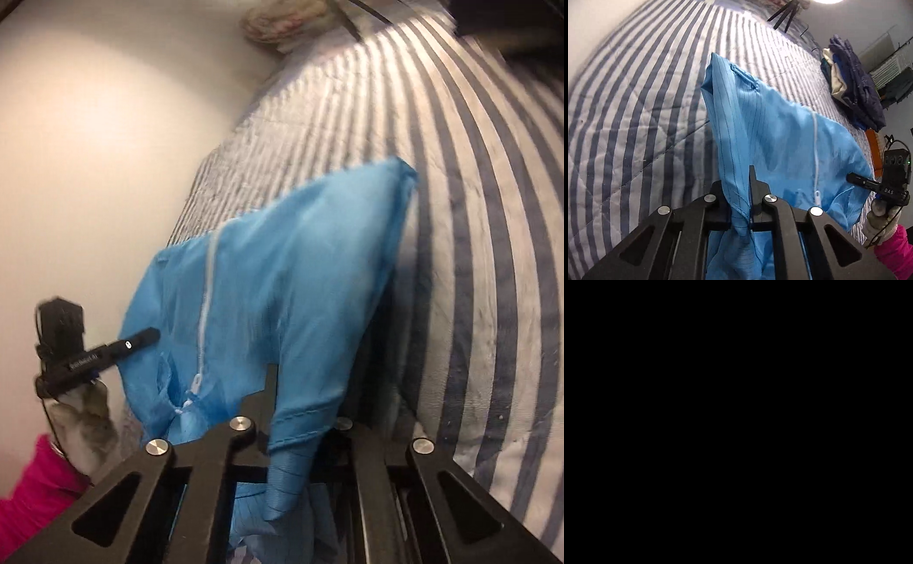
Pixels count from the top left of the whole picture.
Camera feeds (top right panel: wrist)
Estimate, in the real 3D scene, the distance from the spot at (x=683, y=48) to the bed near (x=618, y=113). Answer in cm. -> 15.6
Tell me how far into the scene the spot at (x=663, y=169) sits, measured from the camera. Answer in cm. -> 13.9
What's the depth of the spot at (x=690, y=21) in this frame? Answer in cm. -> 24.5
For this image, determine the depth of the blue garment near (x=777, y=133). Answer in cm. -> 16.0
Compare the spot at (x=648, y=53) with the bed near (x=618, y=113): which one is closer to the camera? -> bed near (x=618, y=113)
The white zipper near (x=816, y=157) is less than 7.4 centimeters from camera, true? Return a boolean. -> False
